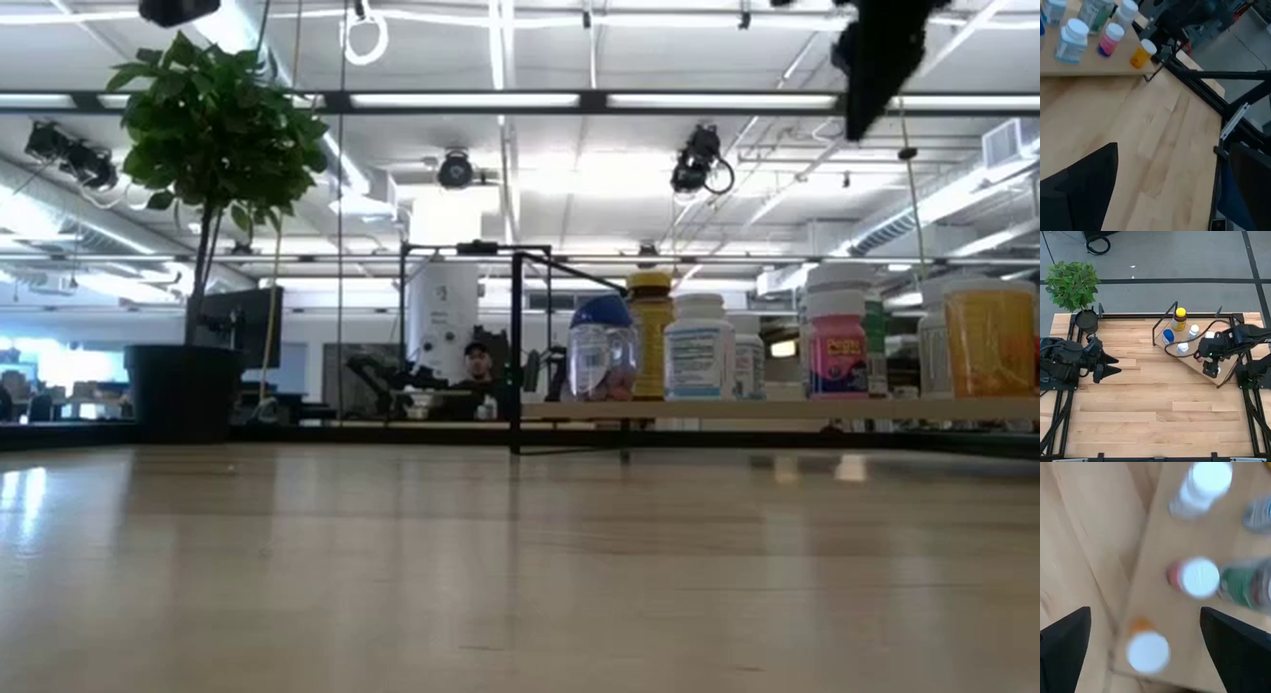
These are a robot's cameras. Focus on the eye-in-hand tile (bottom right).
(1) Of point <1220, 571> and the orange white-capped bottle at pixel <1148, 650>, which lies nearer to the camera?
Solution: The orange white-capped bottle at pixel <1148, 650>
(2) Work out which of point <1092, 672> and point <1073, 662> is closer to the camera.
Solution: Point <1073, 662>
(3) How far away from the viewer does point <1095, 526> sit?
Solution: 309 mm
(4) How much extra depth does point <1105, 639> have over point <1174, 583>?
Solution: 66 mm
